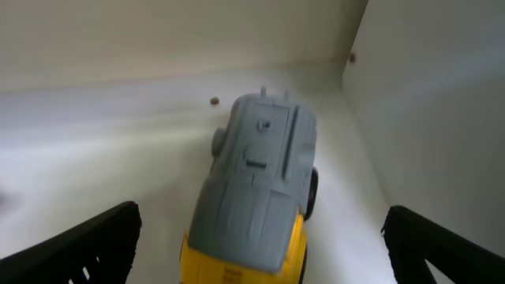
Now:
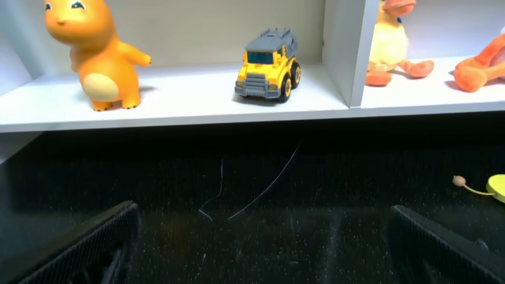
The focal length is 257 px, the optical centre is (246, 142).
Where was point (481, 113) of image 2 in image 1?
out of view
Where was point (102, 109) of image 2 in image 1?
out of view
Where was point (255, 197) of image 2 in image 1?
out of view
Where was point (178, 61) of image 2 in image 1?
[52, 82]
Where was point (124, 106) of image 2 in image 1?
out of view
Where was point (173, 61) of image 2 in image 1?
[39, 81]
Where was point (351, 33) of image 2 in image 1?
out of view
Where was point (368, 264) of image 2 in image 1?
out of view
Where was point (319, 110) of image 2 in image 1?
out of view
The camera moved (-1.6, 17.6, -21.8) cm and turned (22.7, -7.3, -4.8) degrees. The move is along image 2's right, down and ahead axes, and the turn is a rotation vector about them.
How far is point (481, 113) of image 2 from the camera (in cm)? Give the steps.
Same point in image 1: out of view, so can't triangulate
Depth by eye ≈ 43.7 cm
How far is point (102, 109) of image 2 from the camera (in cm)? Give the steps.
Same point in image 1: out of view, so can't triangulate
Depth by eye ≈ 32.8 cm
